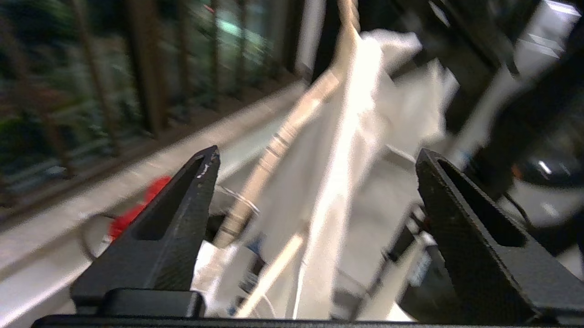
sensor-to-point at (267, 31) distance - 119.8 cm
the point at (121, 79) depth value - 83.0 cm
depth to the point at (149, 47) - 83.4 cm
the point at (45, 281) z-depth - 77.6 cm
